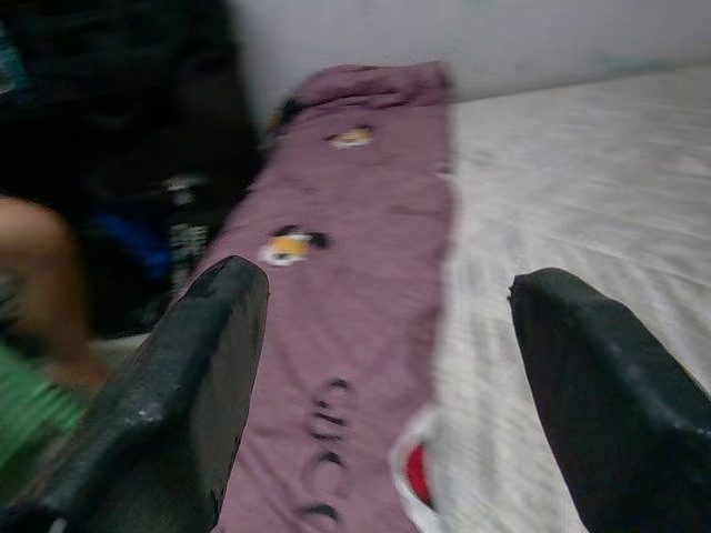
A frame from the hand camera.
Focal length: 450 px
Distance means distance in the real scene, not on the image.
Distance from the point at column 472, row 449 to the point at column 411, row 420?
roughly 6.4 cm
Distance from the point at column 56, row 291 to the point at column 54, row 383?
roughly 20.9 cm
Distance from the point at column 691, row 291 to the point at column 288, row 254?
roughly 55.8 cm
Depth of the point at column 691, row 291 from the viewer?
roughly 53.8 cm
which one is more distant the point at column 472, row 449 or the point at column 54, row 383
the point at column 54, row 383
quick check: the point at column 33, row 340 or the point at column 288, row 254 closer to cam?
the point at column 288, row 254
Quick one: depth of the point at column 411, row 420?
roughly 43.6 cm
